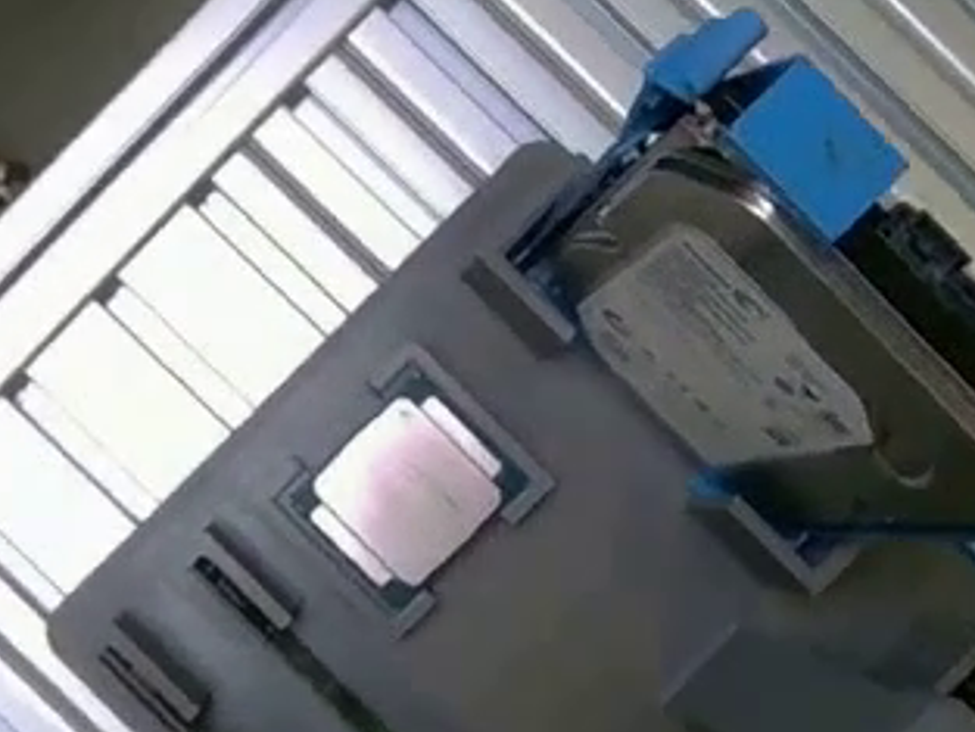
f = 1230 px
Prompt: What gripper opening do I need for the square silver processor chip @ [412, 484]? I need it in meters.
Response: 0.049 m.

